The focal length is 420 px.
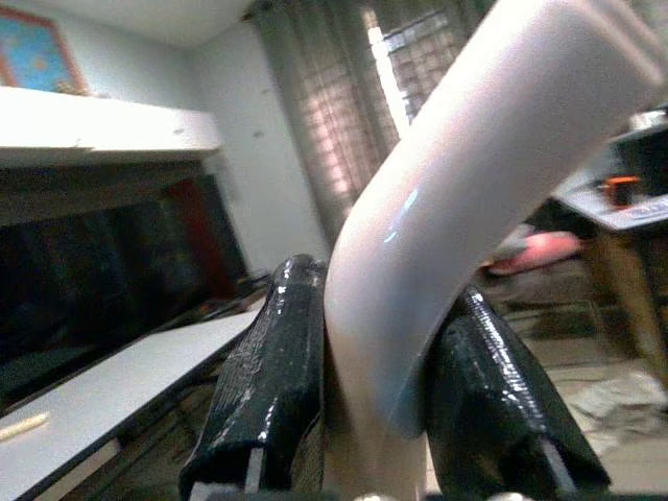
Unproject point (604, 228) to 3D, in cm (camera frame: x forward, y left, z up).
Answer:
(102.1, -65.0, 4.4)

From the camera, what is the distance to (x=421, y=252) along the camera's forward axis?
0.204 feet

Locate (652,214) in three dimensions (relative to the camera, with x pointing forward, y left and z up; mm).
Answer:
(944, -706, 71)

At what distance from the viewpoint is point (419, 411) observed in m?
0.071

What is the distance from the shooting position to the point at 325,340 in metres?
0.069

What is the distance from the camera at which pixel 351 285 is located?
6.7 cm

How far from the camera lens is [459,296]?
69 millimetres

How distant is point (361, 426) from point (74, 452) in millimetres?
997

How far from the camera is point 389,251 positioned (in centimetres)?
6.3

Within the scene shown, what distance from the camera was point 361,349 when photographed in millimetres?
67

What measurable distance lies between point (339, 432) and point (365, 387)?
10 mm

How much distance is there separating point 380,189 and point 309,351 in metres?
0.027

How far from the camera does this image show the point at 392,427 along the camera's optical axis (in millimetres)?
70

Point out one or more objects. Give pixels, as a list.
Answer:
- curved white dustpan handle (470, 198)

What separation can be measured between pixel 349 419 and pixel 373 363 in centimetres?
1.1
